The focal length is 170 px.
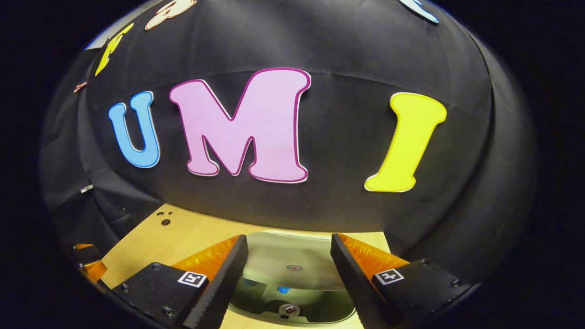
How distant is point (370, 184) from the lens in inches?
15.69

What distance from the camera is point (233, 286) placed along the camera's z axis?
0.079 m

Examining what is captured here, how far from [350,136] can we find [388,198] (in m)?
0.253

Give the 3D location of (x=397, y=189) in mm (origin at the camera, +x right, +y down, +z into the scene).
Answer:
(295, 79, 401)

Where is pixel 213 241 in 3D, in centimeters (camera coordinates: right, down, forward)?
(-30.6, 34.2, 54.0)

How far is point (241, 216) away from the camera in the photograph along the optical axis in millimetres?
590

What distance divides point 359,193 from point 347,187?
0.046 m

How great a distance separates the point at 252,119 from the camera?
339 millimetres

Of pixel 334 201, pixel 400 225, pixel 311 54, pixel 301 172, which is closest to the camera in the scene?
pixel 311 54

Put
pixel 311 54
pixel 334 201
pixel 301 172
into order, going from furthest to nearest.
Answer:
pixel 334 201 > pixel 301 172 > pixel 311 54

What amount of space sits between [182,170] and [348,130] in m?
0.494

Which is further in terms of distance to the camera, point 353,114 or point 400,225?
point 400,225

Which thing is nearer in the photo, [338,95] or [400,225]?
[338,95]

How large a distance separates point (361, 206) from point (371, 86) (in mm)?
369

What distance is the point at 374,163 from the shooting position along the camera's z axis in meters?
0.367

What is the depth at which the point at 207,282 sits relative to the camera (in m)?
0.060

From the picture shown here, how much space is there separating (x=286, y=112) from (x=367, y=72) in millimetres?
193

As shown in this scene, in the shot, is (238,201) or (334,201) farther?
(238,201)

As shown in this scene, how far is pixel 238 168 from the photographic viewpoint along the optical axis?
1.368ft

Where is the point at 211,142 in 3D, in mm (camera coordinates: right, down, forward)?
(-199, -63, 378)

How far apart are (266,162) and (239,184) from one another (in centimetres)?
12.6

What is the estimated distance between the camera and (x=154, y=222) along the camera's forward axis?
56.6cm

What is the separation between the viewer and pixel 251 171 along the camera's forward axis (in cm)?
41.6
